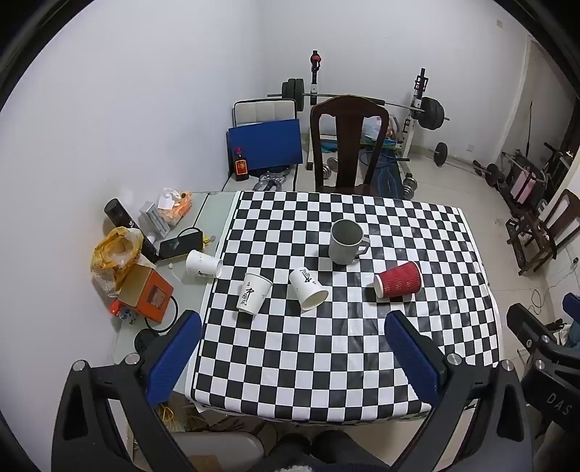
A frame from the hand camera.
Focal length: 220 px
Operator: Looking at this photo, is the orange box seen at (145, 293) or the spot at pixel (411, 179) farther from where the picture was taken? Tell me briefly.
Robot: The spot at pixel (411, 179), by depth.
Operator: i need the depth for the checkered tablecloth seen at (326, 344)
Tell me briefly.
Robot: About 19.0 inches.
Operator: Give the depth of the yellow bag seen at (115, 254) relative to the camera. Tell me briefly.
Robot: Looks like 17.0 inches.
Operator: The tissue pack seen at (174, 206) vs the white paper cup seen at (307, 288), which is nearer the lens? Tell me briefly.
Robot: The closer one is the white paper cup.
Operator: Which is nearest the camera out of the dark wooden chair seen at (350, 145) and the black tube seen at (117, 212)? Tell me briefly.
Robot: The black tube, it seems.
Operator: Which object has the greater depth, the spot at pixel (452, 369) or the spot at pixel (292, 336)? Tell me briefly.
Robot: I'd go with the spot at pixel (292, 336).
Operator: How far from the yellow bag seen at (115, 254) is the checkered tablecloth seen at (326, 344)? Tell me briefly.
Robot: It's about 22.2 inches.
